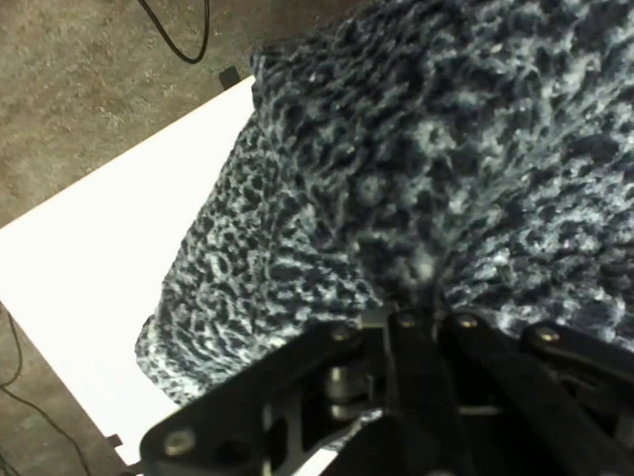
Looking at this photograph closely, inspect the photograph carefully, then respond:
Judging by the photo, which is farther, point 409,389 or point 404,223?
point 404,223

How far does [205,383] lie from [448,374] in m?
0.218

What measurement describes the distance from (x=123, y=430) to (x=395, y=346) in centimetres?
54.2

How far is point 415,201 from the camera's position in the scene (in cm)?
13.5

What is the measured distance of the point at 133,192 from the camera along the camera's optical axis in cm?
44.9

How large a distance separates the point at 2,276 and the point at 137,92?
0.928 meters

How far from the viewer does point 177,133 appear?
42.5cm

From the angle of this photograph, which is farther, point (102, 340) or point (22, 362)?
point (22, 362)

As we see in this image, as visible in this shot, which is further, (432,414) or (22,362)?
(22,362)

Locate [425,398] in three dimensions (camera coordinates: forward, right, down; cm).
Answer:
(9.1, 2.0, 3.0)

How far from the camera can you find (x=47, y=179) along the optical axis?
1.476 m

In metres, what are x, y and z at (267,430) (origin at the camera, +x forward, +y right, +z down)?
(0.095, -0.010, 0.038)

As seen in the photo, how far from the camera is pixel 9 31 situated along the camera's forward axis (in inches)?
51.60

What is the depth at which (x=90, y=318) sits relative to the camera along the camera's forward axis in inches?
20.04

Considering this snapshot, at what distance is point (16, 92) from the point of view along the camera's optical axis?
137.9 centimetres

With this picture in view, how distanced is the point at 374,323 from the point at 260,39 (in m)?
1.184

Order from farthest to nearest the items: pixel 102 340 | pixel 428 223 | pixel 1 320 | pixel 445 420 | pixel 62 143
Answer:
pixel 1 320 → pixel 62 143 → pixel 102 340 → pixel 428 223 → pixel 445 420

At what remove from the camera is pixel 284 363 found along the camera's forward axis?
0.108 m

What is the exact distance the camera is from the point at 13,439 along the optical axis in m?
1.952

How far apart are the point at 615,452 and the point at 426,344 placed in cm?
4.4

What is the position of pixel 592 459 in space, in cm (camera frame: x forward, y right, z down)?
(7.4, 4.2, 3.4)

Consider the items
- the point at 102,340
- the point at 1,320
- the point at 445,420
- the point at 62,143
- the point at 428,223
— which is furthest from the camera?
the point at 1,320

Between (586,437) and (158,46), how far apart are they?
1361 mm
